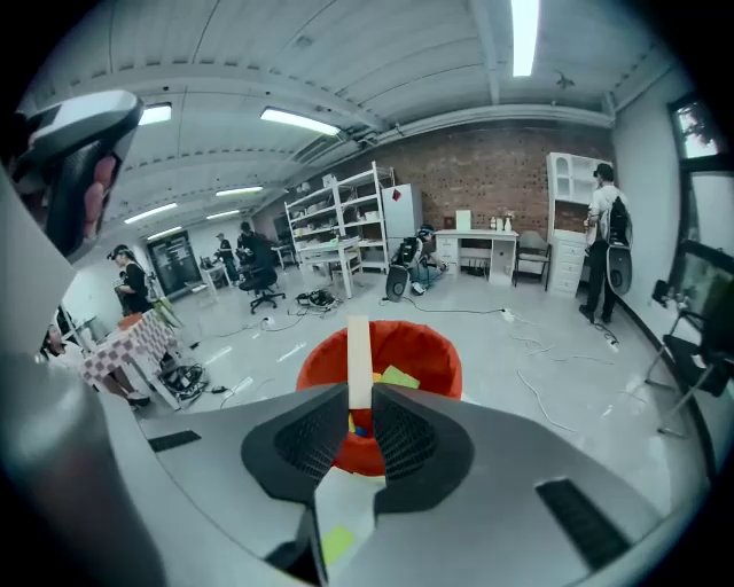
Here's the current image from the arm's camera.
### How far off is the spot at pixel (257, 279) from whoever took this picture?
Roughly 237 centimetres from the viewpoint.

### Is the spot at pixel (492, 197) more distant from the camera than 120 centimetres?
yes

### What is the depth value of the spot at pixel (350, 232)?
The camera is 369 centimetres from the spot at pixel (350, 232).

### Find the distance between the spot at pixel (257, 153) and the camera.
It's about 235 centimetres away.

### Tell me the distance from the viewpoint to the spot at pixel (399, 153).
Estimated at 255 centimetres.

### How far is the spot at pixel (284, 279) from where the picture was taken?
I'd say 403 centimetres.

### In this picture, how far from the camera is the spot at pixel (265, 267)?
Roughly 242 centimetres from the viewpoint.

